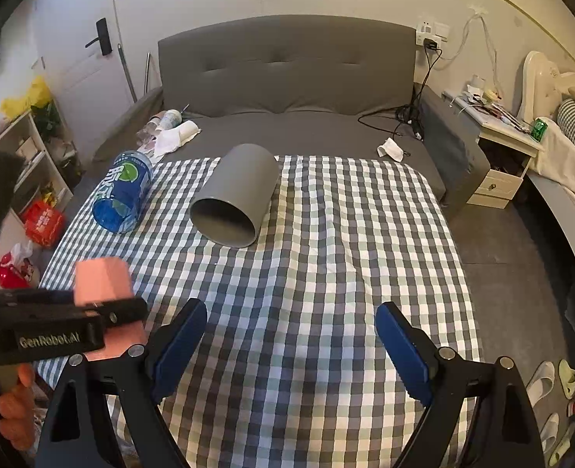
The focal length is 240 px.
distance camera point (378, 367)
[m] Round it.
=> 0.16 m
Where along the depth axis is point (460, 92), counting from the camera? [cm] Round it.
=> 83 cm
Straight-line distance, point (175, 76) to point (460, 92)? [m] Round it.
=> 1.43 m
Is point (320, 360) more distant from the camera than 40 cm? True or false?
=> False
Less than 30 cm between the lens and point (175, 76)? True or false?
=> False
